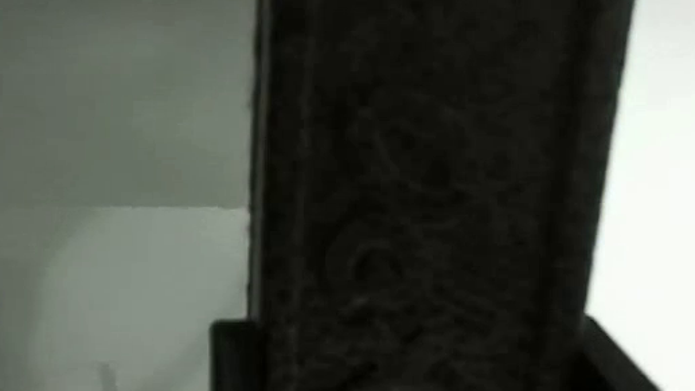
In this image, pixel (79, 133) is behind pixel (483, 360) by roughly 38.8 cm.
Pixel (381, 18) lies at roughly 15.9 cm from the camera.
Pixel (550, 102) appears at a camera distance of 16.2 cm.
